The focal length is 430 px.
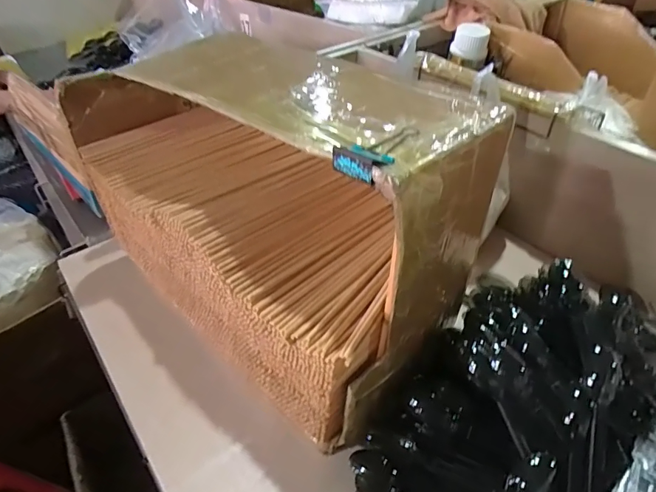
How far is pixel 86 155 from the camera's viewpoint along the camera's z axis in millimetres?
608

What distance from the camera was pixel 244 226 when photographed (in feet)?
1.586

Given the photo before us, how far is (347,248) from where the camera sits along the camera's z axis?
0.489 m

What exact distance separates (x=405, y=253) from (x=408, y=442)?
213mm

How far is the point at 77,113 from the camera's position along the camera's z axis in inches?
22.62

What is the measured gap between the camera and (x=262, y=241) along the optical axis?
18.93 inches

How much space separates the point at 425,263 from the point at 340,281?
9.8 centimetres

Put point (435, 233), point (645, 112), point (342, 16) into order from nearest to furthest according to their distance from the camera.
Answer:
point (435, 233)
point (645, 112)
point (342, 16)

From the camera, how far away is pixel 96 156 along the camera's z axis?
607 mm

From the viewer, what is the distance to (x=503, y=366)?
1.426 ft

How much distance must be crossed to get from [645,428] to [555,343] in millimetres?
107

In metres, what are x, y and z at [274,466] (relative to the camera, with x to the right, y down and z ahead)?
(-0.058, 0.238, 0.465)

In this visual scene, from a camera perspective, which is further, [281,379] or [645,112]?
[645,112]

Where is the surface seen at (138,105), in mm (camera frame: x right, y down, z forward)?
(-271, -201, 616)

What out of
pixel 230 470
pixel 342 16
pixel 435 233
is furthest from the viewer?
pixel 342 16

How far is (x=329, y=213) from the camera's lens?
52.4 cm

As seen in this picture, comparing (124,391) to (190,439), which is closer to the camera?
(190,439)

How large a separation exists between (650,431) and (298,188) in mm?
447

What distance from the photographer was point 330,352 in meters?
0.362

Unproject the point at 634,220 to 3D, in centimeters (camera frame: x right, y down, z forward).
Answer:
(40.0, -3.3, 56.1)

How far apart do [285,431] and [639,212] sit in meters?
0.519

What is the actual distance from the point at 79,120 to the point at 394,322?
507 mm

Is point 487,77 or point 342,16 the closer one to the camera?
point 487,77
